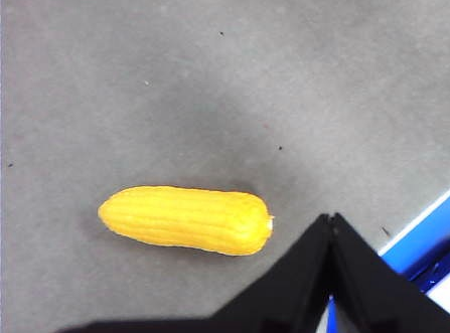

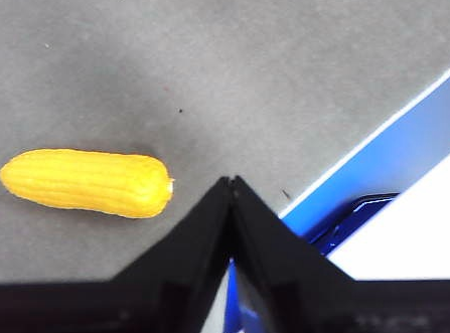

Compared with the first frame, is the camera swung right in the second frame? Yes
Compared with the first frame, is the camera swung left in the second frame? No
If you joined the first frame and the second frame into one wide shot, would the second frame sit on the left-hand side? No
